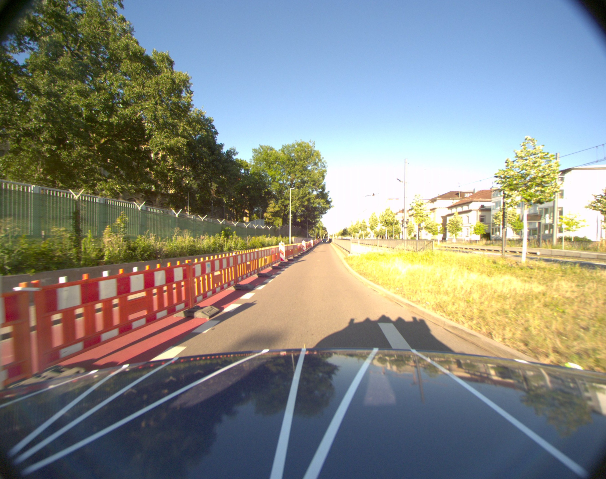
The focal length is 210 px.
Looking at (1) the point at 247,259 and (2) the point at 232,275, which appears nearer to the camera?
(2) the point at 232,275

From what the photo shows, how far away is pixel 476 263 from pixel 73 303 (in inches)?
513

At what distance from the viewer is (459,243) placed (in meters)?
34.2

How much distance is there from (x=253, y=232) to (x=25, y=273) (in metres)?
19.1

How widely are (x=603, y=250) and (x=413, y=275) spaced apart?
2173 centimetres

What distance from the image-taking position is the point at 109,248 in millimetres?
6706

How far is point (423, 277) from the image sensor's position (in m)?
8.26

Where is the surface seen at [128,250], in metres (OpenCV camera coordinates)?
(-6.32, 0.32, 7.65)

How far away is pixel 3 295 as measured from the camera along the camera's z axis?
4535mm

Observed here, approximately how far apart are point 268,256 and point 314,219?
42474 millimetres

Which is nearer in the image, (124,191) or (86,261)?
(86,261)

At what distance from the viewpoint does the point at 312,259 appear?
652 inches

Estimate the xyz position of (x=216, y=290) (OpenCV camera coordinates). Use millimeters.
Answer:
(-2247, 1253, 5458)

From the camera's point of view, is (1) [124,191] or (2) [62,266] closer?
(2) [62,266]

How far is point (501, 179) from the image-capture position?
368 inches

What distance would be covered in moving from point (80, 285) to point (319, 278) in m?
7.38

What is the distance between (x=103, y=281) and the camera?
6294 millimetres

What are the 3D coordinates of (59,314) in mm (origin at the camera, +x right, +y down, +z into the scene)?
(-2834, 837, 2459)

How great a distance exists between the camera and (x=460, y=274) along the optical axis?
8638 millimetres

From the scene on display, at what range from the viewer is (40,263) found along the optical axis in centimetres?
537

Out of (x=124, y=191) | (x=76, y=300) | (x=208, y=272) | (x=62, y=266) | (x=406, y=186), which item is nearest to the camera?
(x=76, y=300)

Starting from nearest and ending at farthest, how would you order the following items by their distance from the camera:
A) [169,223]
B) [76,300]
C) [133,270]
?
[76,300]
[133,270]
[169,223]

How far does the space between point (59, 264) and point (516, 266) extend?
16729 mm
